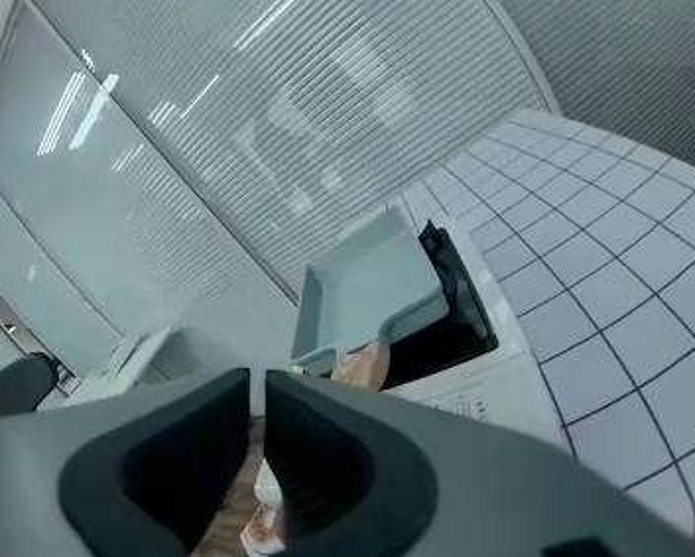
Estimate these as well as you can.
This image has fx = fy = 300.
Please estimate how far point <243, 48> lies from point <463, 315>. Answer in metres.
0.856
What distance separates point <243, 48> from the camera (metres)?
0.647
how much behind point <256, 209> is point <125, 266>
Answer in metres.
0.167
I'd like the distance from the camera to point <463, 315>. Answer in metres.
0.275
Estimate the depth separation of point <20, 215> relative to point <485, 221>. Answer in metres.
0.491
